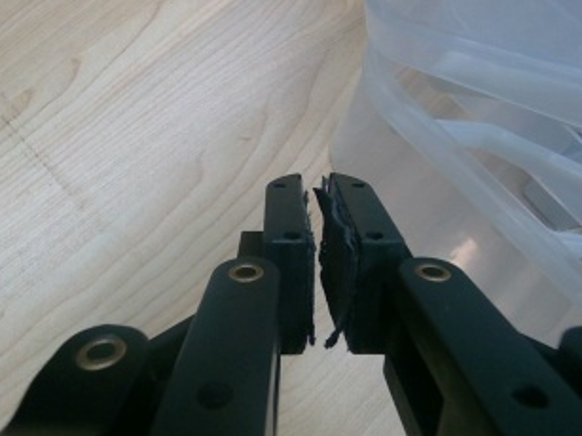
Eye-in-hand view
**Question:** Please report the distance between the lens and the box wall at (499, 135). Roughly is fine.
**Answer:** Roughly 27 cm

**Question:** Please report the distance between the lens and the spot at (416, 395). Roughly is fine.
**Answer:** Roughly 7 cm

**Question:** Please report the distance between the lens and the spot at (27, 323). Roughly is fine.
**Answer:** Roughly 21 cm

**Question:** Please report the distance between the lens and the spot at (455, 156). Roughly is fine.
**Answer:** Roughly 15 cm

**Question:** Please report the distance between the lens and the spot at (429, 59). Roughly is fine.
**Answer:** Roughly 28 cm

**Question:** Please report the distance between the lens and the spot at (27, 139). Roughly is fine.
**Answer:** Roughly 23 cm

